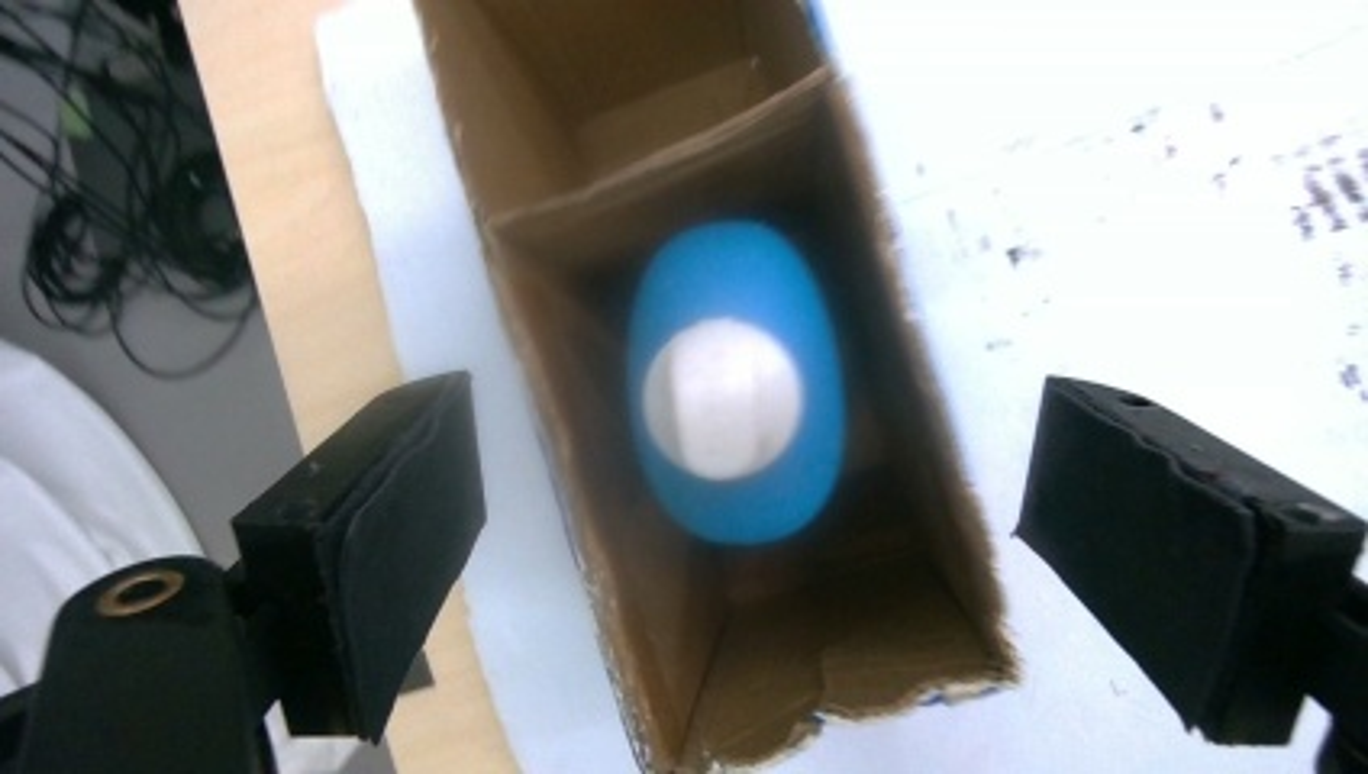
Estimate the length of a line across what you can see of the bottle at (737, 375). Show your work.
Physical span ~ 8.0 cm
Edges: (737, 220), (737, 543)
Span in pixels = 543 - 220 = 323 px
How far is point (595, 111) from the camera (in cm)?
33.3
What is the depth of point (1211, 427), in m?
0.297
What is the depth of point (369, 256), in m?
0.379
